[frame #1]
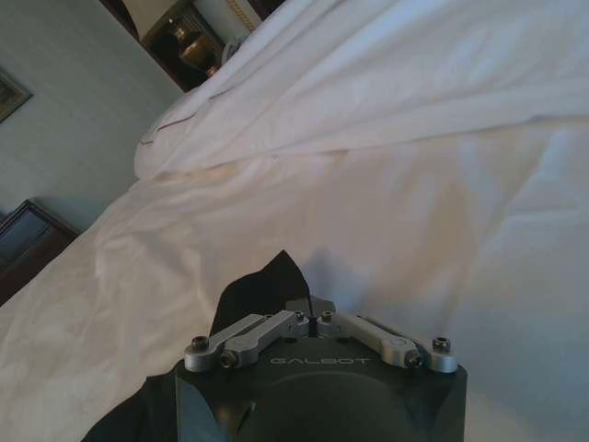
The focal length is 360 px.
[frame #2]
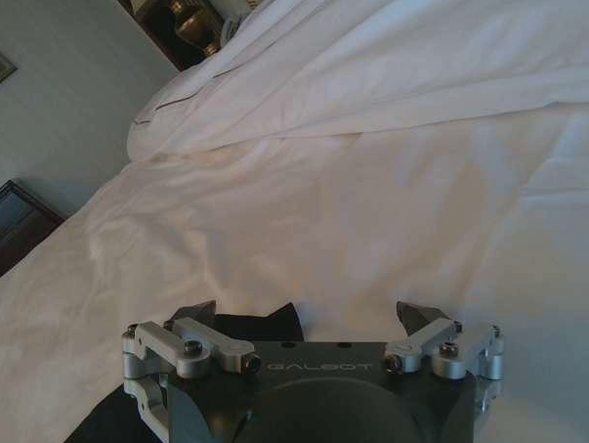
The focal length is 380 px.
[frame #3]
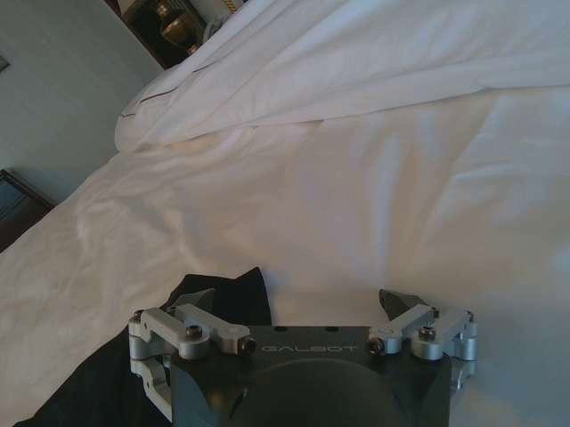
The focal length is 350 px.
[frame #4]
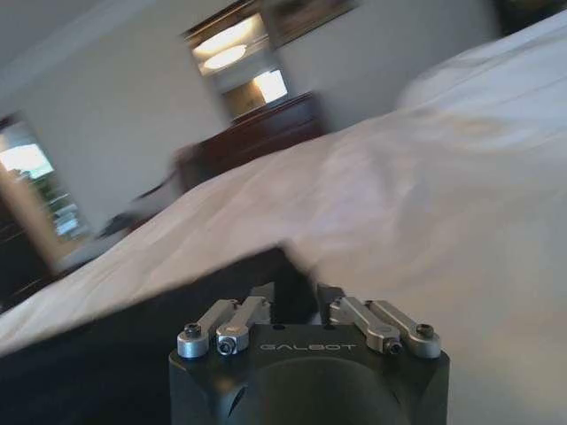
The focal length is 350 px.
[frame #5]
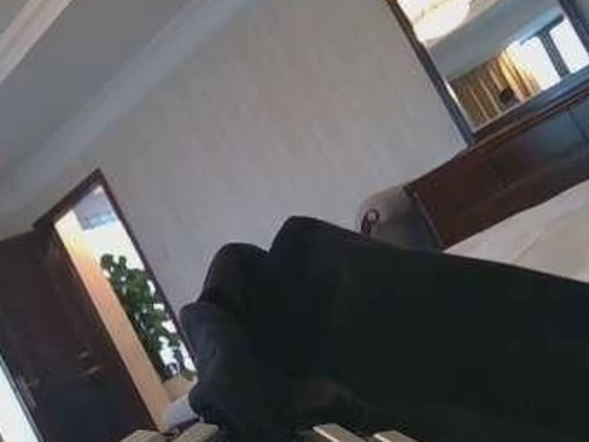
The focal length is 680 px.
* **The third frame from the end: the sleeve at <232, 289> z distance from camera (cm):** 24.9
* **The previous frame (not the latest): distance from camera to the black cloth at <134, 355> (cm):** 29.1
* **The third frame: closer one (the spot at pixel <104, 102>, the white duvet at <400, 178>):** white duvet at <400, 178>
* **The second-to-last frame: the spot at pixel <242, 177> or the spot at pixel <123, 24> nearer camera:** spot at pixel <242, 177>
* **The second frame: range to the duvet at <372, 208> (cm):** 30.3
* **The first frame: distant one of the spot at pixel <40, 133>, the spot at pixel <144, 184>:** spot at pixel <40, 133>
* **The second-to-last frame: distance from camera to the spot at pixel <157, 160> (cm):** 377.7
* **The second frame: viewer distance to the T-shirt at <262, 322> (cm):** 26.1
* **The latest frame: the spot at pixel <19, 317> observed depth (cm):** 459.2
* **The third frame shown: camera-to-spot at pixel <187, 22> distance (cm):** 208.4
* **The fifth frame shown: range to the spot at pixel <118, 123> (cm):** 450.0
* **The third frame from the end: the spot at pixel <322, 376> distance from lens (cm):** 10.4
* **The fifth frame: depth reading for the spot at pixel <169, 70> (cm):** 422.3
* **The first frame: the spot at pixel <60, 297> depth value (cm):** 75.2
